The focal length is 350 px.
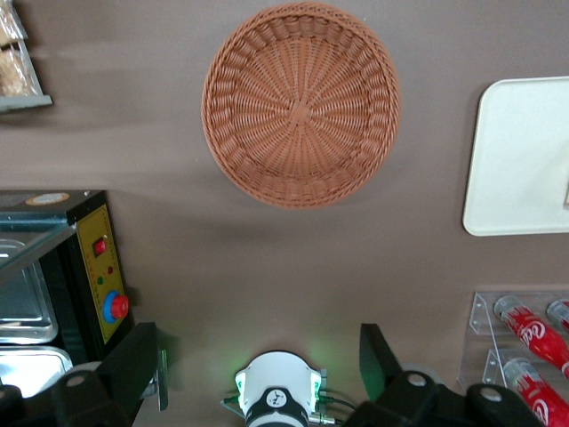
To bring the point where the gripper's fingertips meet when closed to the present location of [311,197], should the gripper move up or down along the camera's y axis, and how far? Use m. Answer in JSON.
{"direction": "up", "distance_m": 0.086}

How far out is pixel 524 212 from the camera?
61.7 cm

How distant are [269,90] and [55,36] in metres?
0.34

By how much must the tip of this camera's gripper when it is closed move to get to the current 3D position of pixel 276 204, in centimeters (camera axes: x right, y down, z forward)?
(-0.4, -7.5, 40.0)

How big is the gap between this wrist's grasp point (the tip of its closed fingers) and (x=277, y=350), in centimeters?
62.2

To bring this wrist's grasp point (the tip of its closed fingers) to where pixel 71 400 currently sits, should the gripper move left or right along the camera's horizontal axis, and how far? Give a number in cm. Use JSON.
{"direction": "left", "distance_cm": 4.8}

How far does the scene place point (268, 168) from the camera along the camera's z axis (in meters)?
0.58

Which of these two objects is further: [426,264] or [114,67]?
[426,264]

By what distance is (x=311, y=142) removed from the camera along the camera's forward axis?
1.864ft

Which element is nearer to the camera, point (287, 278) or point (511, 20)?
point (511, 20)

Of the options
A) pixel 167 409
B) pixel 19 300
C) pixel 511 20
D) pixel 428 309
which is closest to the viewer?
pixel 511 20

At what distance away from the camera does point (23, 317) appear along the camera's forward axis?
589 mm

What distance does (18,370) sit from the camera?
59.8 centimetres

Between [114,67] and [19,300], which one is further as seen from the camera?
[19,300]

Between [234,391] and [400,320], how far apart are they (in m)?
0.41

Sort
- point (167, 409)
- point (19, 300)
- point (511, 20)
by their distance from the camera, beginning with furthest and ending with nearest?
point (167, 409), point (19, 300), point (511, 20)

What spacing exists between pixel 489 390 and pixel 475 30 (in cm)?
58.1

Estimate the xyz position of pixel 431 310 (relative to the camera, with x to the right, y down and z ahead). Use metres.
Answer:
(0.294, 0.187, 0.698)

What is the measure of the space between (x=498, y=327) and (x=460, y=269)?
0.554 feet

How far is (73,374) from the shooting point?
10.7 centimetres

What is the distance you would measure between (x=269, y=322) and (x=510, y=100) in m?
0.59

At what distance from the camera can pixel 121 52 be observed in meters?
0.53

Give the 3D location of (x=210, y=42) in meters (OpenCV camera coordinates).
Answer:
(-0.118, -0.270, 0.527)

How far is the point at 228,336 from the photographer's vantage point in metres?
0.73

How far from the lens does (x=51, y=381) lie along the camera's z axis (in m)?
0.60

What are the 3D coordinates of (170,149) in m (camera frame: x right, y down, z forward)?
(-0.199, -0.117, 0.588)

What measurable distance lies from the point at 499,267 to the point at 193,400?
72.2 cm
